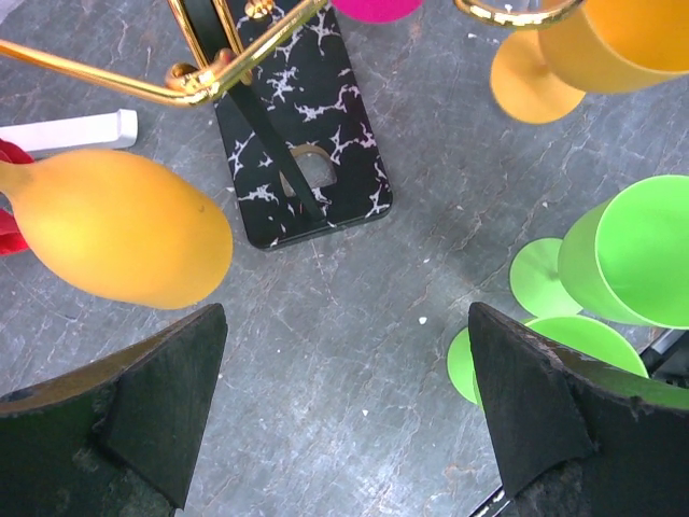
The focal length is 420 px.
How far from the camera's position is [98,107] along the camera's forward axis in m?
0.439

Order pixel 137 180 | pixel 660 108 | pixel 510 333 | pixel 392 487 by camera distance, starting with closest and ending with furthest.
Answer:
pixel 510 333 → pixel 137 180 → pixel 392 487 → pixel 660 108

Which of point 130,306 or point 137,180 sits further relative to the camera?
point 130,306

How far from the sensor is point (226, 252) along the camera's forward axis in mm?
253

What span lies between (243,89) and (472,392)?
0.310 m

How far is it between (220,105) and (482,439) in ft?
1.302

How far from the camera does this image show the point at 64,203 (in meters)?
0.171

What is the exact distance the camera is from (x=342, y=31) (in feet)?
1.410

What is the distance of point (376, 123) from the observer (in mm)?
414

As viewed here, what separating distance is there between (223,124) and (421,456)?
359 mm

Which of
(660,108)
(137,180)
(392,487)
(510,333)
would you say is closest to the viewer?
(510,333)

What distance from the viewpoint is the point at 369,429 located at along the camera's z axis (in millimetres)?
375

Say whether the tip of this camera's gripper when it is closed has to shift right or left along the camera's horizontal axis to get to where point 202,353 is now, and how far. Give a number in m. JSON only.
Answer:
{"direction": "left", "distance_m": 0.042}

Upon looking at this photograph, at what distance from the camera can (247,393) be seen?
38.7 cm

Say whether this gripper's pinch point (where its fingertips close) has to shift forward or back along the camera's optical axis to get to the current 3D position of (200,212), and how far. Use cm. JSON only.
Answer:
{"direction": "forward", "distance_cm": 7.9}

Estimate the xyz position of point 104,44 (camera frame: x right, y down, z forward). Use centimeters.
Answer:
(-26.6, -23.0, 44.8)

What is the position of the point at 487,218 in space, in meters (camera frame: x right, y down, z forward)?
(0.127, -0.037, 0.393)

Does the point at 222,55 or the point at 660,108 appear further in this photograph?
the point at 660,108

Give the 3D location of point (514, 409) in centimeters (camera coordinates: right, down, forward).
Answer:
(4.2, 3.9, 10.7)

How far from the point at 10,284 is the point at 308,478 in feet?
1.158

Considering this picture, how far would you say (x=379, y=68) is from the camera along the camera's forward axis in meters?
0.421

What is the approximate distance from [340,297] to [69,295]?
271 mm

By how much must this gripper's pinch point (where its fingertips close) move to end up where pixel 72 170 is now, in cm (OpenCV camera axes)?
(-11.5, -5.6, 2.6)

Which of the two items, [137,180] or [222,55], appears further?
[137,180]

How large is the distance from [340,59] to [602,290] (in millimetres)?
312

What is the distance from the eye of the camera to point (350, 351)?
386mm

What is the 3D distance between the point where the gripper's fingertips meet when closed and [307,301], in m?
0.249
